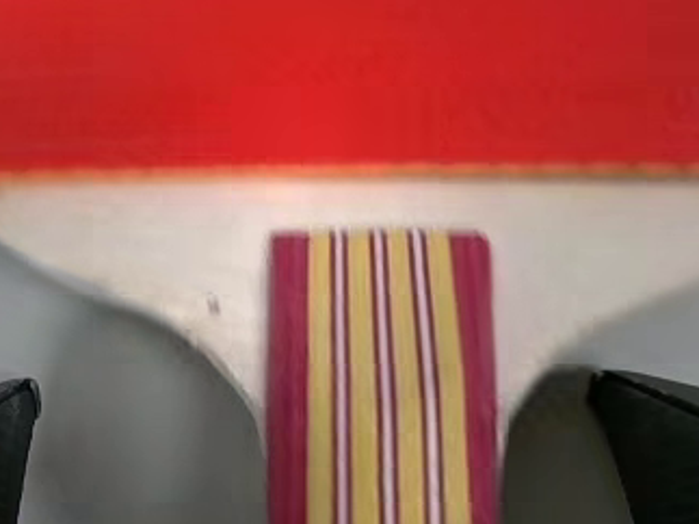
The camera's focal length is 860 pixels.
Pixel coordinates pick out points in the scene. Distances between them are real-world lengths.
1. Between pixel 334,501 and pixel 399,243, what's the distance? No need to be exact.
About 3 centimeters
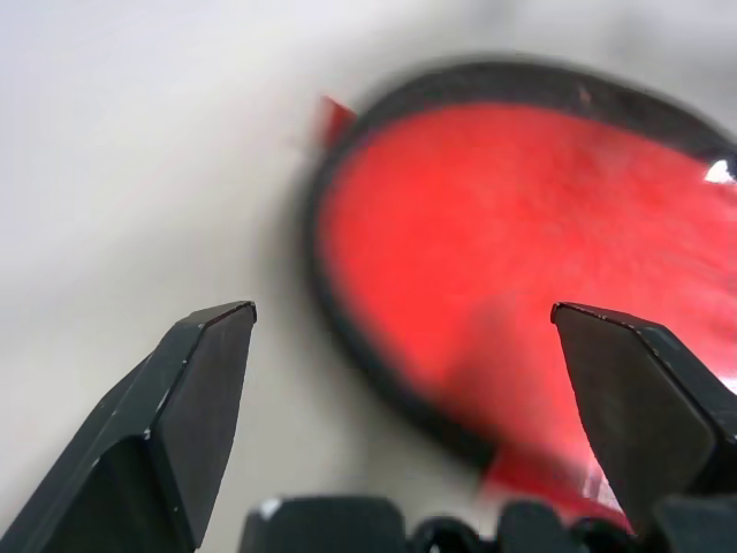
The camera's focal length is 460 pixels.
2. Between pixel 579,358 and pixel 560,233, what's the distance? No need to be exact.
About 9 centimeters
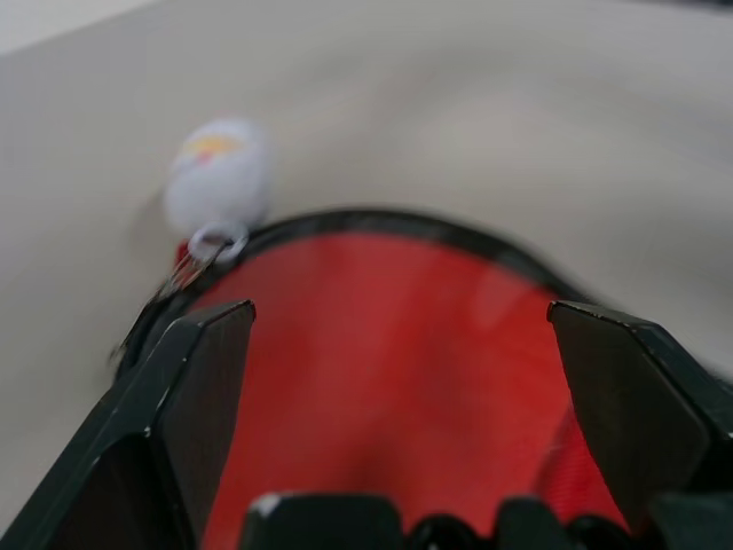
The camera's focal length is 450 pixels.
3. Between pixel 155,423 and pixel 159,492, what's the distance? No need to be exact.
About 1 centimeter
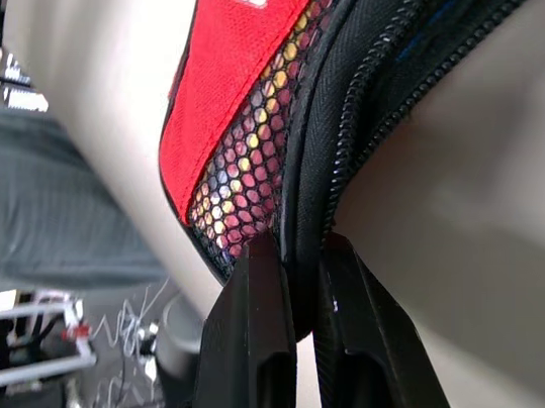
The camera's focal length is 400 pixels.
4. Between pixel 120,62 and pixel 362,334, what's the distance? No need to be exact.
About 22 centimeters
